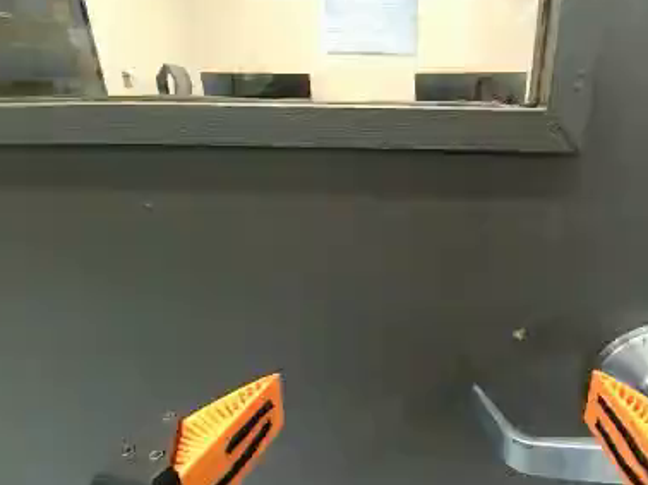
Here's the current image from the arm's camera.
I want to know how far point x=19, y=312 is from point x=230, y=427. Report lengths in centimetres. No need to be exact. Format: JSON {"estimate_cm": 25}
How much larger is the depth of point x=335, y=386 than that of point x=312, y=149 in centimetres? No need to be exact. Format: JSON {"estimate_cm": 4}
What's nearer the camera in this picture, point x=19, y=312 or point x=230, y=427? Format: JSON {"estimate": "point x=230, y=427"}
